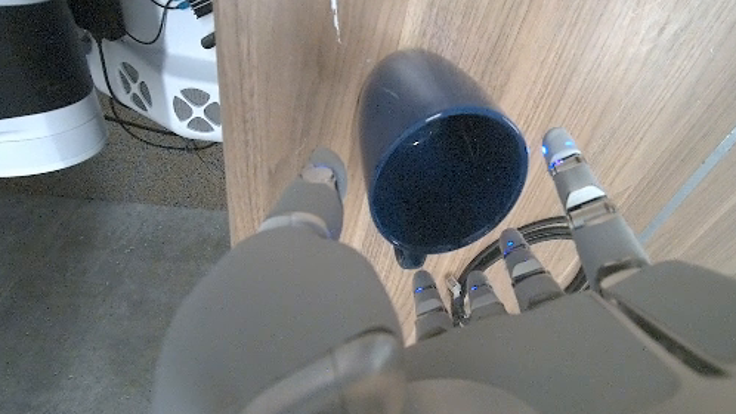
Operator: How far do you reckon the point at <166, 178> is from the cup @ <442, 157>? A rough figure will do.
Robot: The distance from the point at <166, 178> to the cup @ <442, 157> is 139 centimetres.
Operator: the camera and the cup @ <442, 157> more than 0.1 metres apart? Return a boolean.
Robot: True
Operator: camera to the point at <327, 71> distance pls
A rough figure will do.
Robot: From where the picture was taken, the point at <327, 71> is about 22 centimetres away.
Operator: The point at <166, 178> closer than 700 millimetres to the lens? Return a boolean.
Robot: False
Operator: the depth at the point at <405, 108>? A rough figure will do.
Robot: The point at <405, 108> appears at a camera distance of 15 centimetres.
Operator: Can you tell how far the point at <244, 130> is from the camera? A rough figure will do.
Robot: The point at <244, 130> appears at a camera distance of 24 centimetres.
